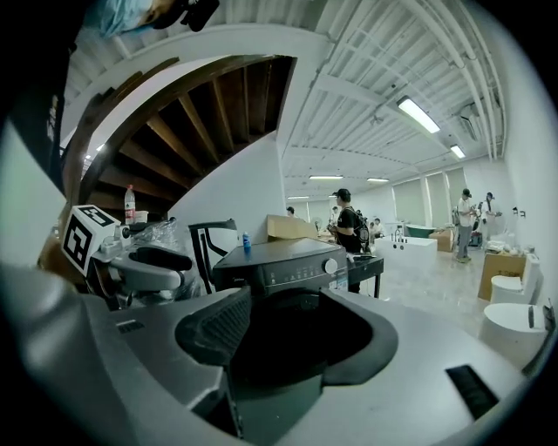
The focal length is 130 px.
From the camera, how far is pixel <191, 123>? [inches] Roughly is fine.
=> 33 inches.
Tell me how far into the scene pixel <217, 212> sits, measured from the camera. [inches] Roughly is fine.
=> 68 inches.
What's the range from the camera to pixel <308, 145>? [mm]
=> 2596 millimetres.
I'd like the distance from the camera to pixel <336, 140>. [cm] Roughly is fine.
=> 242 centimetres.
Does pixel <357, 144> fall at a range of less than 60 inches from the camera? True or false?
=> False.
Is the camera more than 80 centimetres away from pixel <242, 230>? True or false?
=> True.
